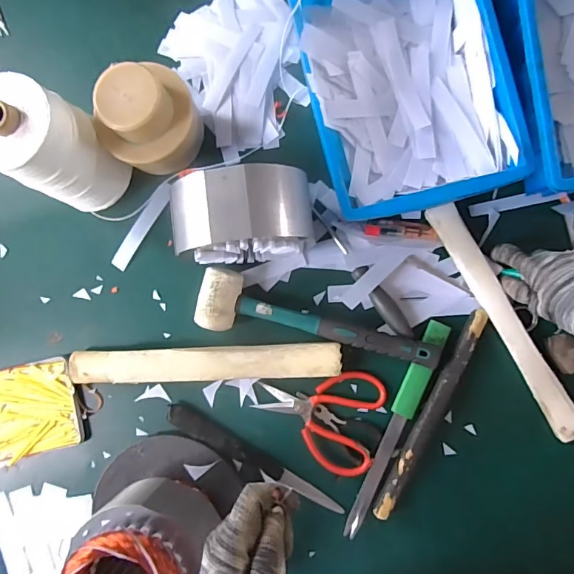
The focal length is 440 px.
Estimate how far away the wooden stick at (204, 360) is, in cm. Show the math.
Opposite edges: (69, 368), (341, 360)
Physical size: about 33.5 cm
Size in the image = sqrt((341 - 69)^2 + (368 - 360)^2) = 272 px
Depth = focal length * physical size / size in the image = 440 * 33.5 / 272 = 54.2 cm
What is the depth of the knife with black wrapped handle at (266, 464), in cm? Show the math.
Opposite edges: (168, 409), (344, 510)
Physical size: about 24.9 cm
Size in the image = sqrt((344 - 168)^2 + (510 - 409)^2) = 203 px
Depth = focal length * physical size / size in the image = 440 * 24.9 / 203 = 54.0 cm
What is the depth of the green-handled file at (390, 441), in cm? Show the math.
Opposite edges: (442, 322), (347, 537)
Physical size: about 27.8 cm
Size in the image = sqrt((442 - 347)^2 + (537 - 322)^2) = 235 px
Depth = focal length * physical size / size in the image = 440 * 27.8 / 235 = 52.1 cm
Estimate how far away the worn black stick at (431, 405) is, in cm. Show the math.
Opposite edges: (485, 312), (378, 518)
Physical size: about 27.2 cm
Size in the image = sqrt((485 - 378)^2 + (518 - 312)^2) = 232 px
Depth = focal length * physical size / size in the image = 440 * 27.2 / 232 = 51.6 cm
